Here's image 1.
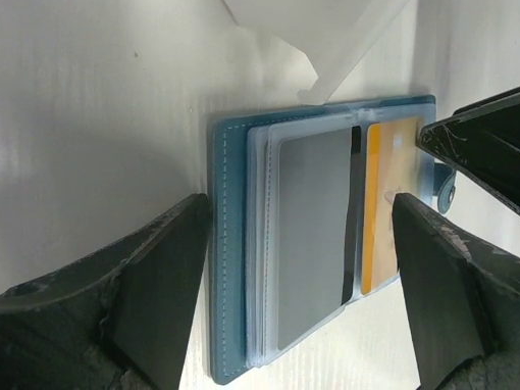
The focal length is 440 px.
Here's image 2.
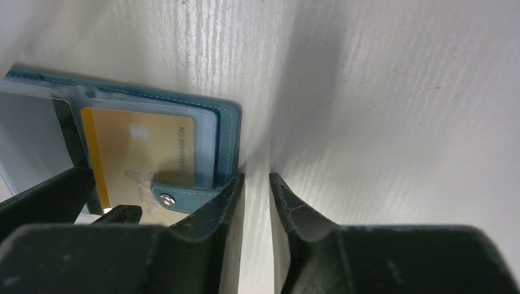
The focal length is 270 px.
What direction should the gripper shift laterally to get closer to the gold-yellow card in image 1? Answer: right
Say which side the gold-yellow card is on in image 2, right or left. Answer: left
